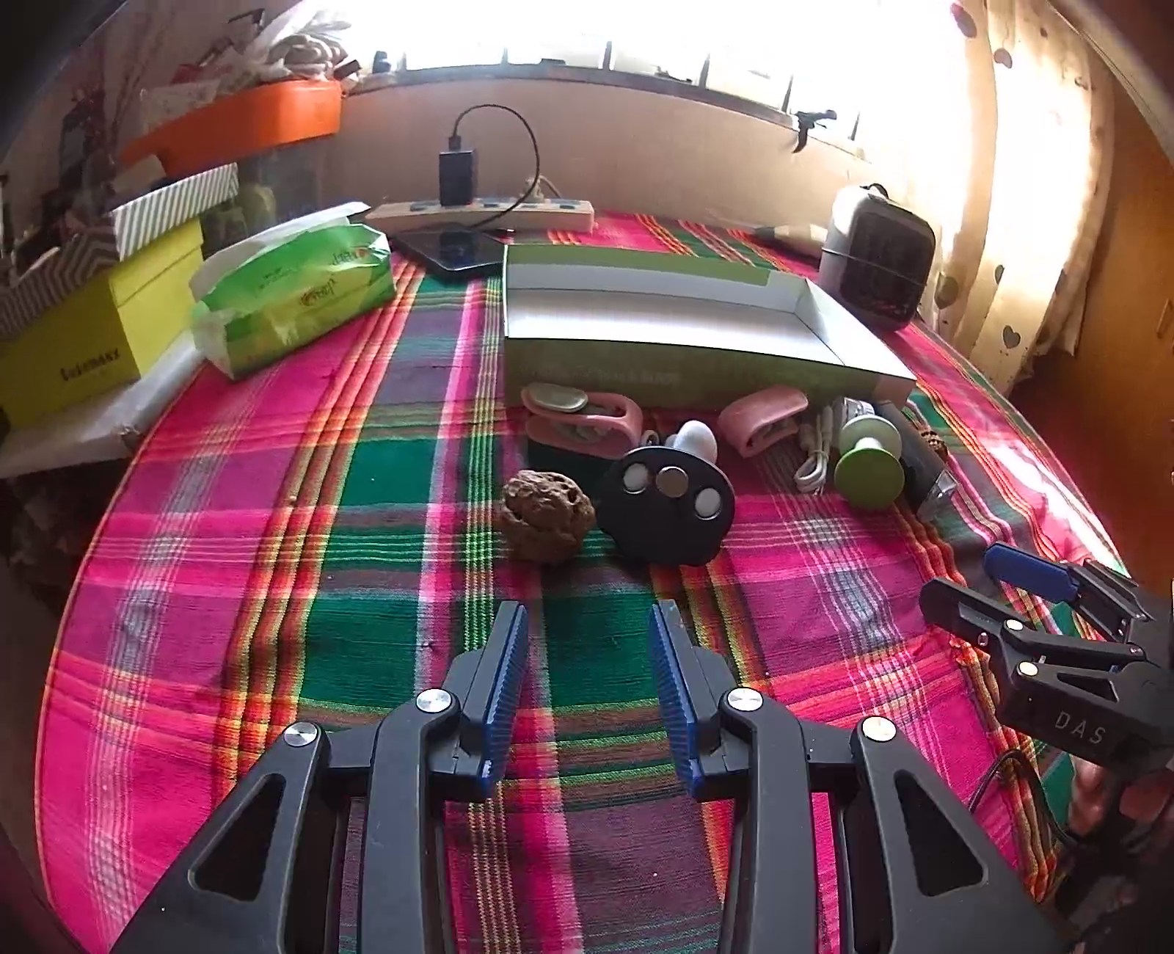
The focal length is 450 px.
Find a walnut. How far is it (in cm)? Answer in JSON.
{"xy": [547, 514], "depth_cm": 13.2}
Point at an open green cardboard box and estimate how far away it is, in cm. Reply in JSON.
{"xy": [661, 364], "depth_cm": 19.1}
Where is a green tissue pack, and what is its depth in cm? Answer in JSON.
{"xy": [294, 294], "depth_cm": 21.1}
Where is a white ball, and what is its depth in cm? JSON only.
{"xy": [695, 441], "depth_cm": 16.4}
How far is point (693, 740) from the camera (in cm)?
7.0
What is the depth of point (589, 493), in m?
0.172
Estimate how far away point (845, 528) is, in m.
0.173
